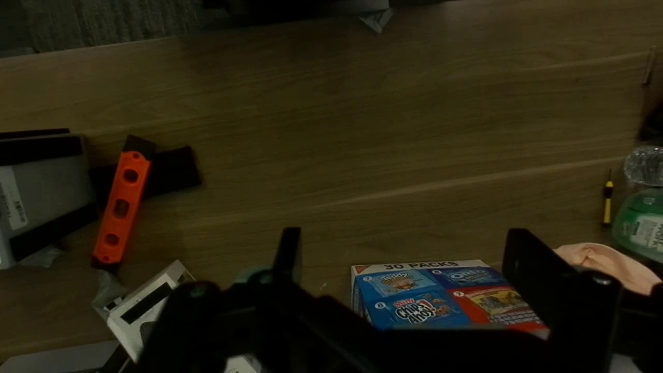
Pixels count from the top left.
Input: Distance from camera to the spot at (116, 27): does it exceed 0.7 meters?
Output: Yes.
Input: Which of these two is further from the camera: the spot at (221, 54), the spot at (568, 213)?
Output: Ranking the spot at (221, 54) and the spot at (568, 213) by depth, the farther comes out as the spot at (568, 213).
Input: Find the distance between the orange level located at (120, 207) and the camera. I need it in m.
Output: From where the picture was taken, the orange level located at (120, 207) is about 0.590 meters away.
